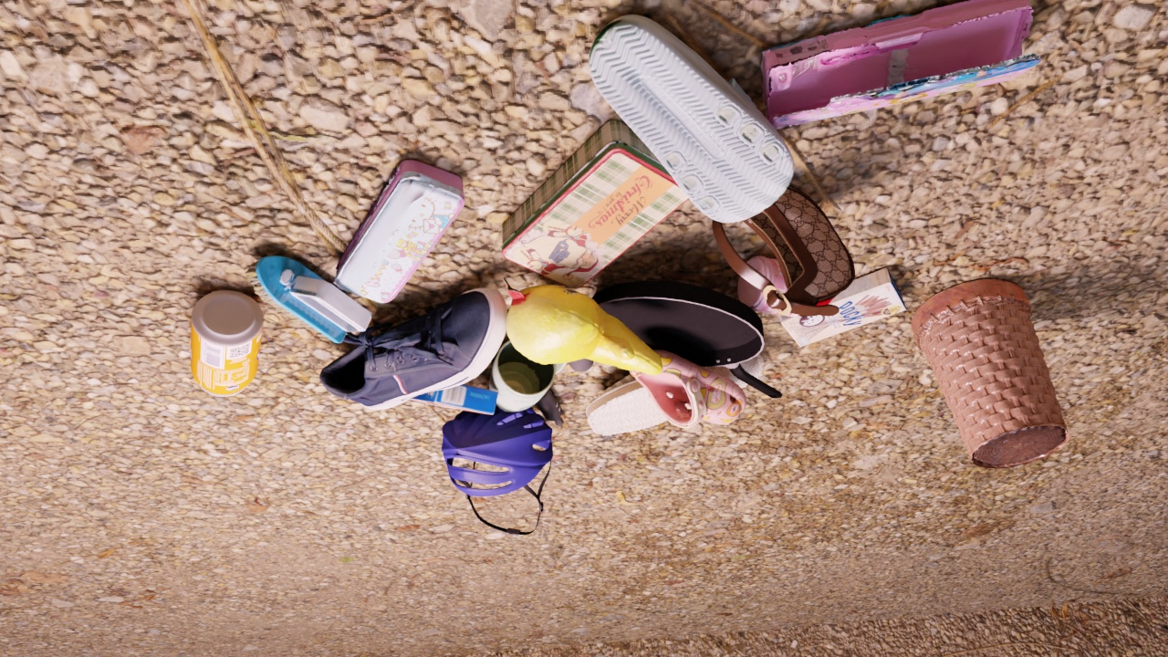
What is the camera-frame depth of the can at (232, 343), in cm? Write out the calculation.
Edge pixels: (226, 290), (226, 396)
Physical span across the line of sight ≈ 13.0 cm
Span in the image = 396 − 290 = 106 px
Focal length ≈ 840 px
Depth = focal length × physical span / span in the image = 840 × 13.0 / 106 = 103.0 cm
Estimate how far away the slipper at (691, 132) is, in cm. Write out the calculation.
Edge pixels: (612, 22), (768, 207)
Physical span across the line of sight ≈ 22.6 cm
Span in the image = √((768 − 612)² + (207 − 22)²) = 242 px
Depth = focal length × physical span / span in the image = 840 × 22.6 / 242 = 78.4 cm
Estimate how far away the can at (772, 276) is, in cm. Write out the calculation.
Edge pixels: (763, 255), (763, 314)
Physical span across the line of sight ≈ 7.1 cm
Span in the image = 314 − 255 = 59 px
Depth = focal length × physical span / span in the image = 840 × 7.1 / 59 = 101.1 cm
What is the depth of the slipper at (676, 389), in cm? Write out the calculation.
Edge pixels: (586, 409), (744, 393)
Physical span across the line of sight ≈ 23.3 cm
Span in the image = √((744 − 586)² + (409 − 393)²) = 159 px
Depth = focal length × physical span / span in the image = 840 × 23.3 / 159 = 123.1 cm
